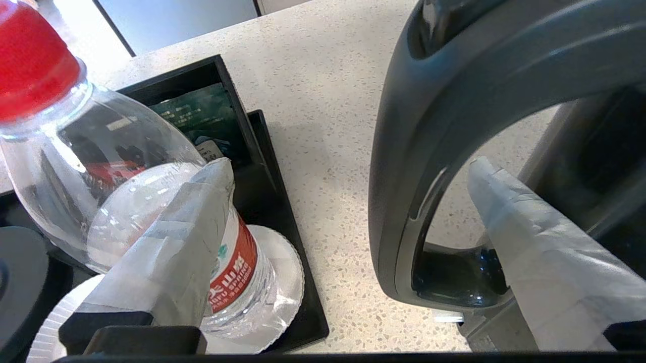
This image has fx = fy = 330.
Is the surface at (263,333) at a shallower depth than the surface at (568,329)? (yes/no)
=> no
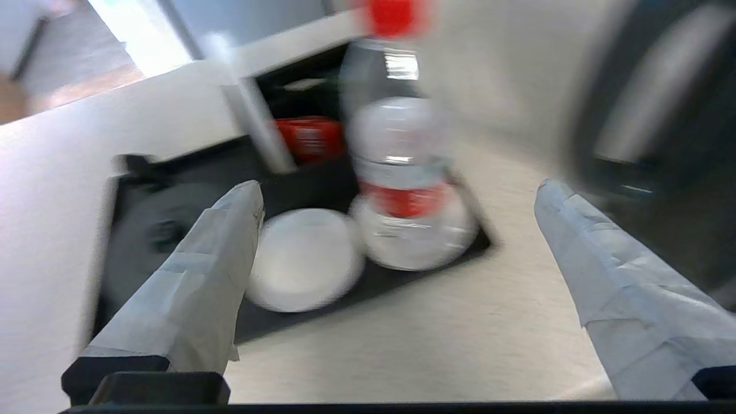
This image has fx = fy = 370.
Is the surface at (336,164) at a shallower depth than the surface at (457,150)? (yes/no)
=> yes
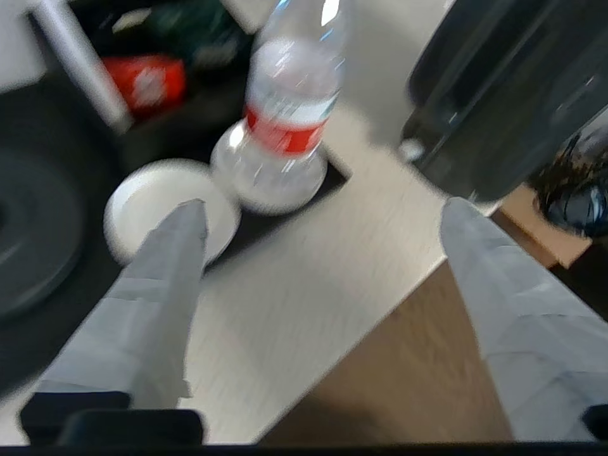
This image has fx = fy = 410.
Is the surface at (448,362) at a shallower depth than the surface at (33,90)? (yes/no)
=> no
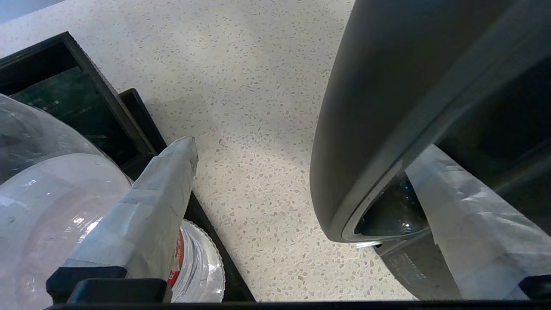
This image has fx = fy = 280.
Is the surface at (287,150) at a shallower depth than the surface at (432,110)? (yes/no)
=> no
